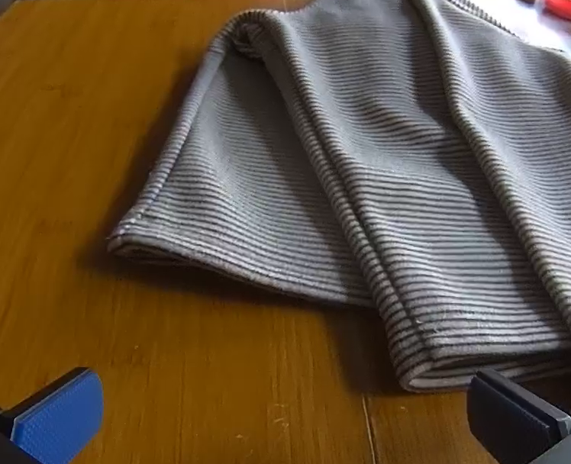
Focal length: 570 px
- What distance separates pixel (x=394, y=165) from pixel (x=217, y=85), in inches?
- Approximately 5.1 inches.
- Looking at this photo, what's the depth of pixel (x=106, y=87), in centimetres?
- Approximately 34.6 centimetres.
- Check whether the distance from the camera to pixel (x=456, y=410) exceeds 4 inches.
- Yes.
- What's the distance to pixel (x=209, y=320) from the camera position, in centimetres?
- Approximately 21.1 centimetres.
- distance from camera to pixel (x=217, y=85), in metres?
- Approximately 0.339 metres.
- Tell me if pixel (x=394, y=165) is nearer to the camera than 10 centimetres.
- No.
